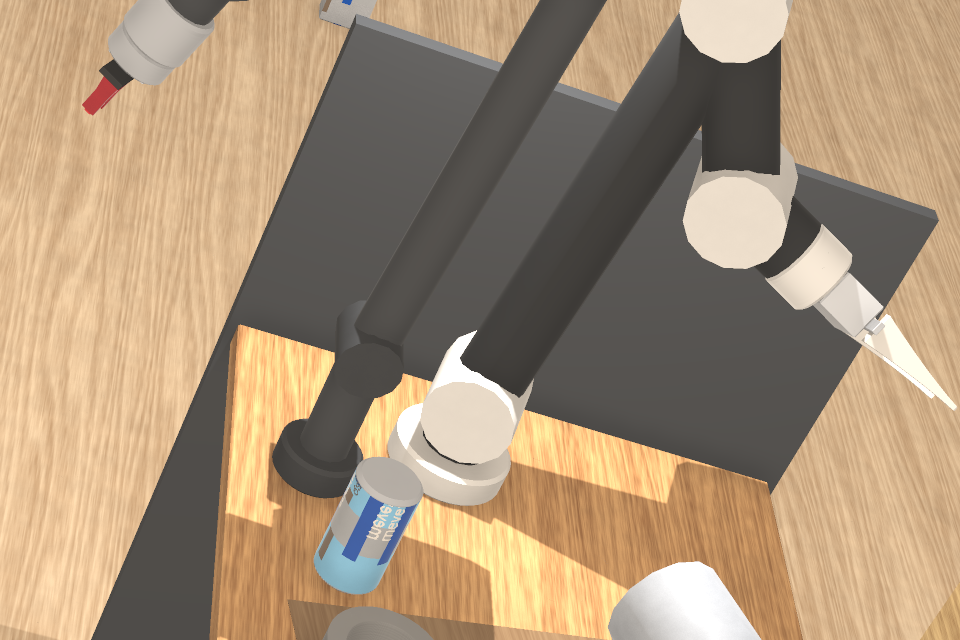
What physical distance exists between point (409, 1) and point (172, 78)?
2.722ft

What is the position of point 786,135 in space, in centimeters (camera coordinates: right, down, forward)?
(70.6, -42.5, 540.9)

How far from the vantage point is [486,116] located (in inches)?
81.64

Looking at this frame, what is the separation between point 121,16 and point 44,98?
407 millimetres

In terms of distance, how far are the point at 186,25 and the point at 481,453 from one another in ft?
1.864

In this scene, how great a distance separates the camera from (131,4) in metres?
4.692

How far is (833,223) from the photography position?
2425mm

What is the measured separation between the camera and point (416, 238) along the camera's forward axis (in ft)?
7.037

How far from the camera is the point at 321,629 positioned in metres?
2.139

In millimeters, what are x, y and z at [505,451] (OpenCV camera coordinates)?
(26, 135, 2410)

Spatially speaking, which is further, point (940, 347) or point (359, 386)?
point (940, 347)

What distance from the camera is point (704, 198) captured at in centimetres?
214.9

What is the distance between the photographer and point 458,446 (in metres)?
2.331

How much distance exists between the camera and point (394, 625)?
210.7 cm

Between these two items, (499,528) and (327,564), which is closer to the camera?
(327,564)

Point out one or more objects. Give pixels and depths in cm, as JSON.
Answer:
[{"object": "can", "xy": [368, 525], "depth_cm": 214.2}]

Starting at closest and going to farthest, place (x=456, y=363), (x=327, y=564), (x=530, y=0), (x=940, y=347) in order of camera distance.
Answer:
(x=327, y=564) < (x=456, y=363) < (x=940, y=347) < (x=530, y=0)

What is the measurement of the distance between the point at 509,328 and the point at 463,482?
17.5 cm
